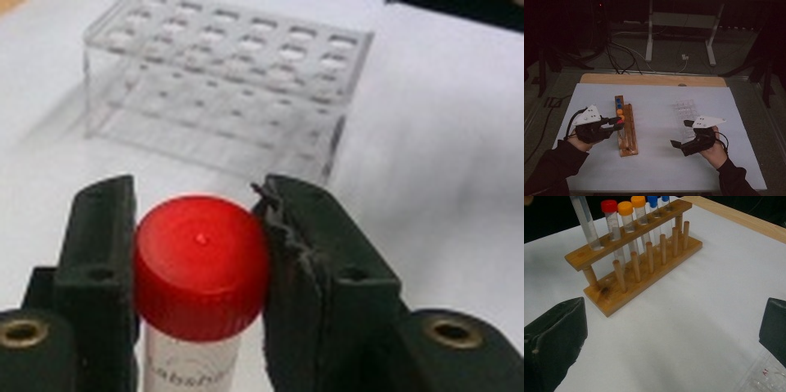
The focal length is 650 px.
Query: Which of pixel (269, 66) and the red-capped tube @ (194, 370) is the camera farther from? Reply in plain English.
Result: Pixel (269, 66) is more distant.
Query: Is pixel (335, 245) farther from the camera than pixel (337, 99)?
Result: No.
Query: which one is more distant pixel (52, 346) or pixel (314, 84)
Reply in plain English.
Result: Pixel (314, 84) is deeper.
